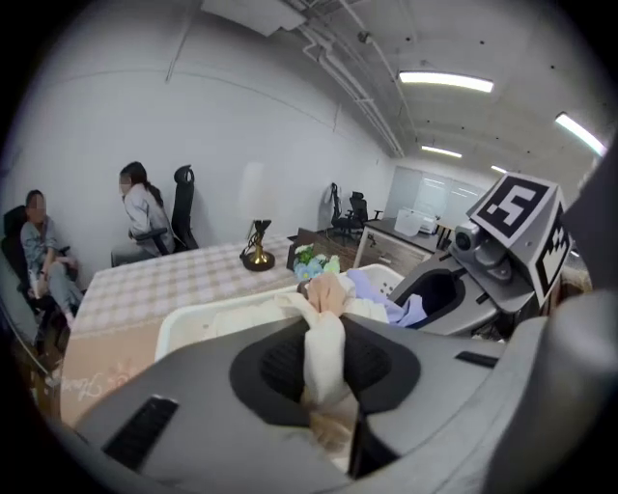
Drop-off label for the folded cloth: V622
Order point column 405, row 292 and point column 425, row 129 by distance to the camera: which is closest?
point column 405, row 292
What's the range from the camera to the basket at pixel column 193, row 323?
approx. 0.12 m
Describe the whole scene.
A gripper holds a pale cloth above a white bin of fabric items, beside a table with a checked cover and a small black and gold object. Another gripper, with black and white markers mounted above it, is on the right. Two people sit in chairs by a plain wall on the left, and more office chairs and a desk are in the background under ceiling lights.
I'd like the distance from the camera to point column 423, row 164.
approx. 4.21 m
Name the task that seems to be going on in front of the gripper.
Picking up cloth items from a bin
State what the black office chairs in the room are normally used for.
They are normally used for sitting on, usually while working at a desk.
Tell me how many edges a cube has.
12 edges
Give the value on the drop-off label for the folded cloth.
V622
